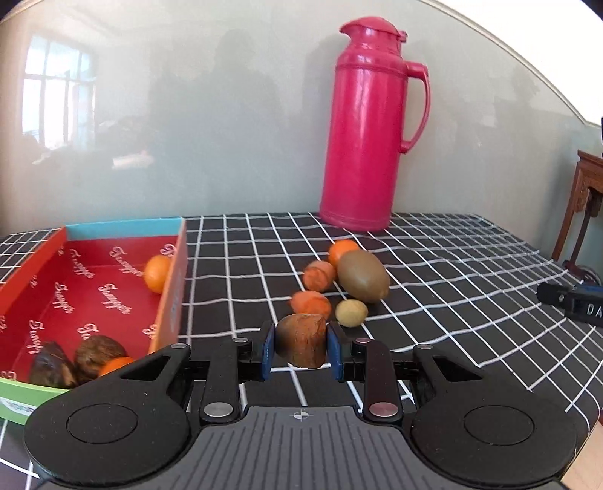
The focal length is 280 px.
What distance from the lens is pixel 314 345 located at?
0.13 meters

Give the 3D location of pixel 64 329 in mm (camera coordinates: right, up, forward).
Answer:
(-217, -64, 183)

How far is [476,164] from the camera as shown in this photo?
61.1 centimetres

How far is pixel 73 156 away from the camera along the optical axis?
0.37 m

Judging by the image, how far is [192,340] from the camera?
0.695 ft

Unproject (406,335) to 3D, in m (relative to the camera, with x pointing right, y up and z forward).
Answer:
(0.096, -0.069, 0.239)

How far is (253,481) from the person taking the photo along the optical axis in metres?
0.04

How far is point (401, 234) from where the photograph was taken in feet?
1.54

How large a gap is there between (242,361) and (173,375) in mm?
28

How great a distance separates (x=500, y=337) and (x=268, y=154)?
0.46 m

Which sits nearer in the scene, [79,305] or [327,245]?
[79,305]

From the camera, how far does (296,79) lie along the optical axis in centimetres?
43.6

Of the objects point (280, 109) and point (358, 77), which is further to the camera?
point (280, 109)

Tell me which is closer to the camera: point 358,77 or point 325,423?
point 325,423

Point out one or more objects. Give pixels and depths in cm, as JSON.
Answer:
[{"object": "orange", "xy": [157, 273], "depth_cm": 24.3}, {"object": "large kiwi", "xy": [362, 276], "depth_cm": 26.5}, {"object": "tall pink flask", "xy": [371, 124], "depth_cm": 39.6}, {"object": "white grid", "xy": [452, 264], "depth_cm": 38.1}, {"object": "small yellow-green round fruit", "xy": [351, 313], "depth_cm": 23.4}, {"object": "open red box", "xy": [94, 294], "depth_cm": 23.5}]

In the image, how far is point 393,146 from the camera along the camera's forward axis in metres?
0.42

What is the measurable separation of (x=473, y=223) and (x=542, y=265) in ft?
0.71

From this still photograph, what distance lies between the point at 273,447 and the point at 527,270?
0.53 meters
